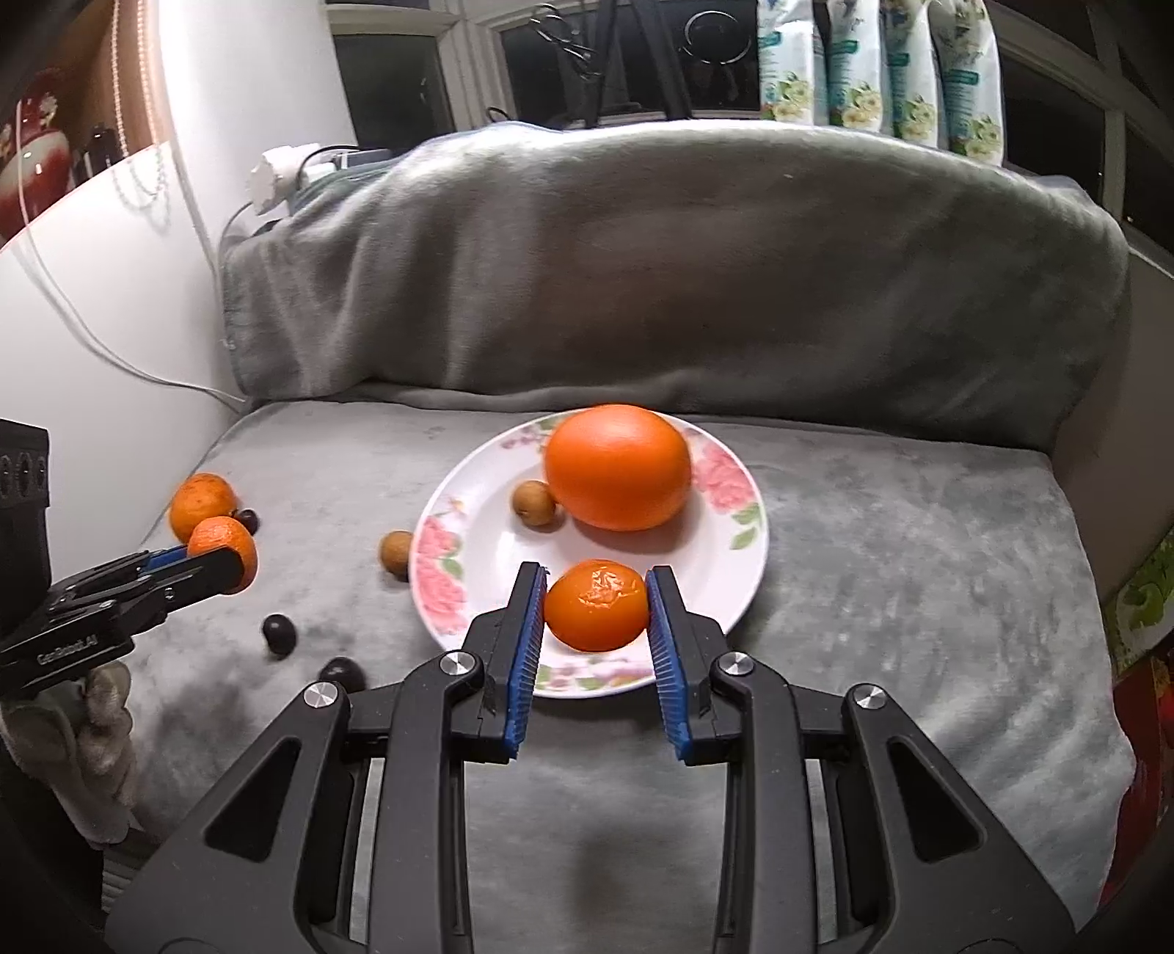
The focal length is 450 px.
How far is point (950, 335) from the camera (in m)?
0.209
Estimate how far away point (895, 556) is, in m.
0.201
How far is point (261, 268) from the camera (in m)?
0.346
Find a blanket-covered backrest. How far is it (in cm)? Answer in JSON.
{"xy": [723, 266], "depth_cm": 24.0}
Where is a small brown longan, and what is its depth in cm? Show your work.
Location: (532, 501)
Edge pixels: (522, 482), (545, 526)
Apparent size = √((545 - 522)² + (526 - 482)²) = 50 px
Physical size ≈ 2.7 cm
Distance = focal length · physical size / apparent size = 450 · 2.7 / 50 = 24.3 cm
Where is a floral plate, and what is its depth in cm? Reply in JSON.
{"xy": [470, 544], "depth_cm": 24.1}
